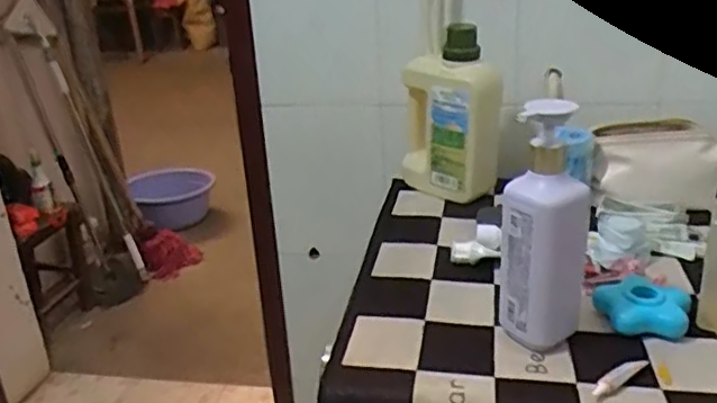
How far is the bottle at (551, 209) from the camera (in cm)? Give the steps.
Endpoints: (549, 99), (541, 351)
True span ~ 26.1 cm
Span in the image = sqrt((549 - 541)**2 + (351 - 99)**2) = 252 px
Focal length ~ 680 px
Distance = focal length * true span / span in the image = 680 * 26.1 / 252 = 70.4 cm
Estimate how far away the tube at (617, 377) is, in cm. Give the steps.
Endpoints: (597, 399), (646, 360)
True span ~ 6.1 cm
Span in the image = sqrt((646 - 597)**2 + (399 - 360)**2) = 63 px
Distance = focal length * true span / span in the image = 680 * 6.1 / 63 = 65.8 cm
